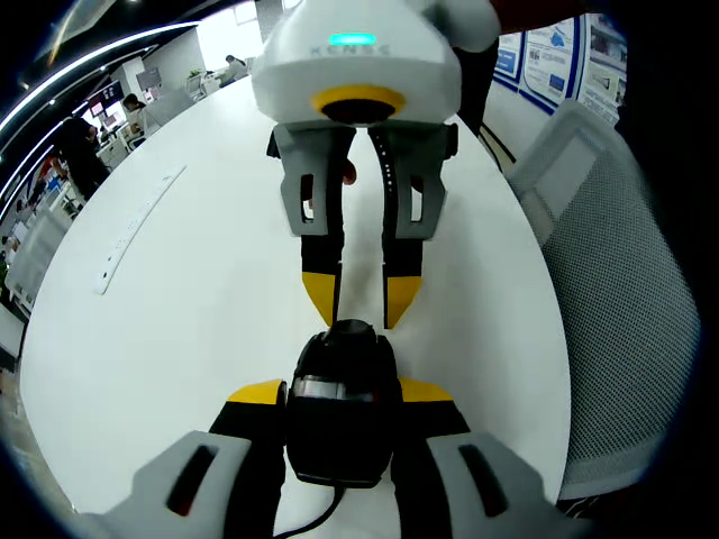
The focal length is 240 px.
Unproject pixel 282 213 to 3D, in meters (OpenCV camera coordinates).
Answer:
(-0.075, -0.066, 0.248)

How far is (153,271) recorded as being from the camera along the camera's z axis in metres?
0.216

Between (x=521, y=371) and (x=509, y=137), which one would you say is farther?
(x=509, y=137)

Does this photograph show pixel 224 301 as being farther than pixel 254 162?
No

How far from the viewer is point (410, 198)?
4.58 inches

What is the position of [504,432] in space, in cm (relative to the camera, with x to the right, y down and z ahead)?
(11.7, 12.1, 12.1)

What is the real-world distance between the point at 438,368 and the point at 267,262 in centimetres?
17.3

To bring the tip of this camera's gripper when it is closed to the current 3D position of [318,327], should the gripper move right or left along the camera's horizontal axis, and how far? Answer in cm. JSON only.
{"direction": "left", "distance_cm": 2.8}

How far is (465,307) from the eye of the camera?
18.1 cm

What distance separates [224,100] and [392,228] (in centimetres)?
107.6

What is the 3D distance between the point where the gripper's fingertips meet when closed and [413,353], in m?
0.065

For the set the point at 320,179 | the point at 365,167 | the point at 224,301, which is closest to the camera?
the point at 320,179

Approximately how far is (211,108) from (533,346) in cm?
112.6

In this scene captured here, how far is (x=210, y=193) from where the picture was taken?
0.939 feet

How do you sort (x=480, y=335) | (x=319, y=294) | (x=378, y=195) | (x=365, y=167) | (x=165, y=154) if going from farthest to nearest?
1. (x=165, y=154)
2. (x=365, y=167)
3. (x=378, y=195)
4. (x=480, y=335)
5. (x=319, y=294)

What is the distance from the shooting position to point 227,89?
90.8 centimetres

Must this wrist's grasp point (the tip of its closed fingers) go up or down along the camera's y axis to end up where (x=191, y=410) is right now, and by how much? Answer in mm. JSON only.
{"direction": "down", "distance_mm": 52}

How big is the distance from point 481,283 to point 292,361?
0.567ft

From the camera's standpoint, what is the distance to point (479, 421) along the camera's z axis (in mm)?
130

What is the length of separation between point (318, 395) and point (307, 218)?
9.3 cm

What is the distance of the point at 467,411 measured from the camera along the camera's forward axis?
13.6cm

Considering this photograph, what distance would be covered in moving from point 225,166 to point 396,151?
0.341m

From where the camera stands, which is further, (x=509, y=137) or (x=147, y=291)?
(x=509, y=137)

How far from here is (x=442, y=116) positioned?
2.55 inches

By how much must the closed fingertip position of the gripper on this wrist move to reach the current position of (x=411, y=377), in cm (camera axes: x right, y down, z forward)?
(4.0, 1.5, 3.8)

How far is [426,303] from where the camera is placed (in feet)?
0.606

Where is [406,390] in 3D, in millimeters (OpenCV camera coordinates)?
(24, 50, 92)
